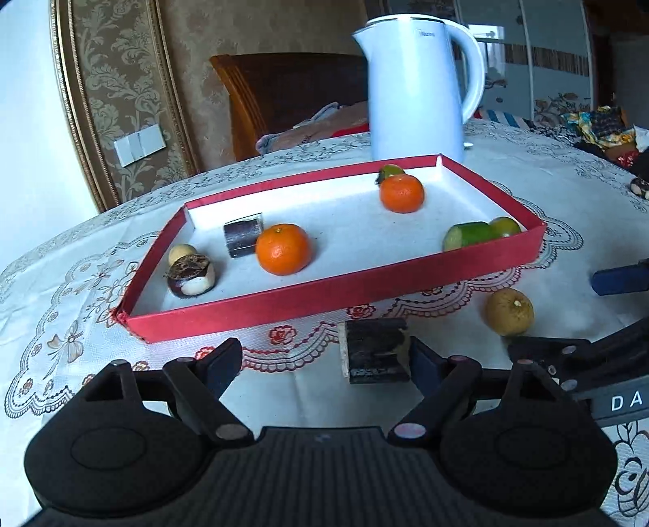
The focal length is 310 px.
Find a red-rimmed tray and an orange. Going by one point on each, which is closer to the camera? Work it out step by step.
Red-rimmed tray: at (372, 253), depth ≈ 24.1 cm
Orange: at (282, 249), depth ≈ 21.9 cm
Depths: 21.9 < 24.1
Answer: orange
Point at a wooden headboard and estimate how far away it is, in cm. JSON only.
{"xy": [276, 90], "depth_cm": 117.6}
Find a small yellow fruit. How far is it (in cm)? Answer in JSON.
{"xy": [508, 310], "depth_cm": 14.4}
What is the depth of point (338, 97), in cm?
158.8
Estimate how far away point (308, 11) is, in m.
1.383
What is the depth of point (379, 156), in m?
0.429
